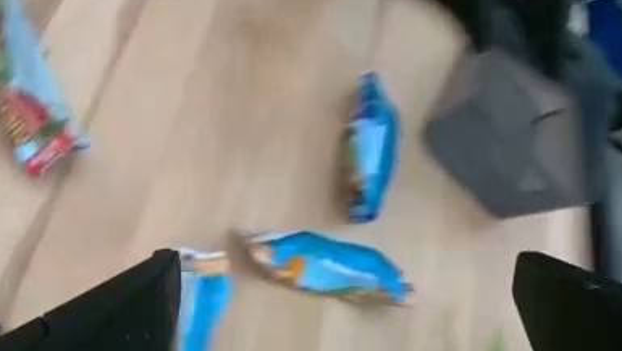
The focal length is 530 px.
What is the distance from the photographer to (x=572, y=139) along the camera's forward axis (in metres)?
0.504

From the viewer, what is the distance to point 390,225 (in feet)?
1.382

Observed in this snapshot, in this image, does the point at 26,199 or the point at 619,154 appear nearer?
the point at 26,199

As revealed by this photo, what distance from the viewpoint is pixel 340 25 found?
467 mm

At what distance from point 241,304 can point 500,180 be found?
24.9 cm

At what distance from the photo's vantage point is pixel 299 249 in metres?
0.339

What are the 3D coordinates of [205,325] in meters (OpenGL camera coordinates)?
(-0.059, -0.084, -0.290)

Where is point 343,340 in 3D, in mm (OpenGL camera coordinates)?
(22, -115, -365)

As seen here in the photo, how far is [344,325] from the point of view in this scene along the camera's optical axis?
36.9 centimetres

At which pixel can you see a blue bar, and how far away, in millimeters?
[322, 264], 352 millimeters

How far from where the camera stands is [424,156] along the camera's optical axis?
0.468 m

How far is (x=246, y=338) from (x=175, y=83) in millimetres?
178

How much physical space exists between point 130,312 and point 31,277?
235mm

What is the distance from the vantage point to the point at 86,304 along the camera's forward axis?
3.04 inches

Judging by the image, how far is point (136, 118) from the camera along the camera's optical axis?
0.338 metres

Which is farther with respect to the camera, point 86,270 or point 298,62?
point 298,62

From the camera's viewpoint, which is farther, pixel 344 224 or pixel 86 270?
pixel 344 224

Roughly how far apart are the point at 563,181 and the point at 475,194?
0.073 metres
